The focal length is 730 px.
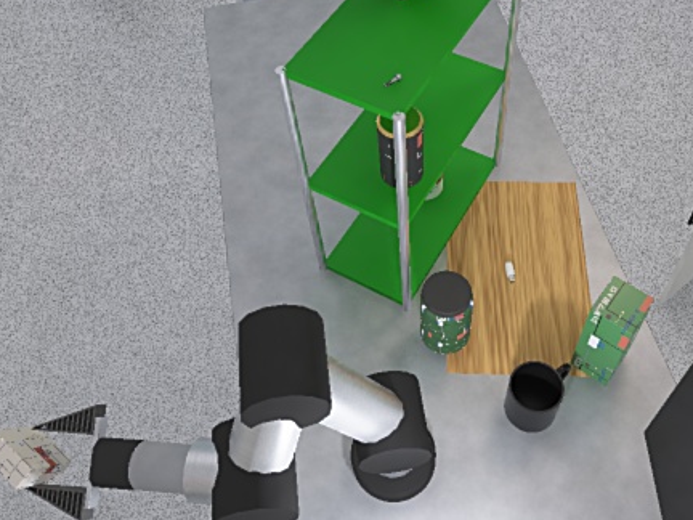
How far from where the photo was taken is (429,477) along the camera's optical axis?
1.09 m

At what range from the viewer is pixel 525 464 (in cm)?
111.6

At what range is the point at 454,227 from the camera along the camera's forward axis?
1341 mm

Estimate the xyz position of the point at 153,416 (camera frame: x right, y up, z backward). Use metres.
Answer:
(-0.534, -0.430, -2.108)

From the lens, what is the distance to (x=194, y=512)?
195.8 centimetres

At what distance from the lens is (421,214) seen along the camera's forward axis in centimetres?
136.2

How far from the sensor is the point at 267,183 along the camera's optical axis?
144.8 cm

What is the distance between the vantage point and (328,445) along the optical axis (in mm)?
1161

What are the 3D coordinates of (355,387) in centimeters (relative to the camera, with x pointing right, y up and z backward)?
(1.1, -14.8, -87.2)

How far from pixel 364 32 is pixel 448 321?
0.45 meters

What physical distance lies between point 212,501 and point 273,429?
4.51 inches

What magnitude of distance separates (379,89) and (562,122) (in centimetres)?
182.3

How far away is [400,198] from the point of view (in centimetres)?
99.5

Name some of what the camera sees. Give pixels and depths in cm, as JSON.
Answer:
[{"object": "box", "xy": [610, 329], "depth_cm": 103.8}, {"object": "jar", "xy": [446, 312], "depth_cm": 110.5}, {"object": "mug", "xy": [534, 394], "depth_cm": 116.8}]
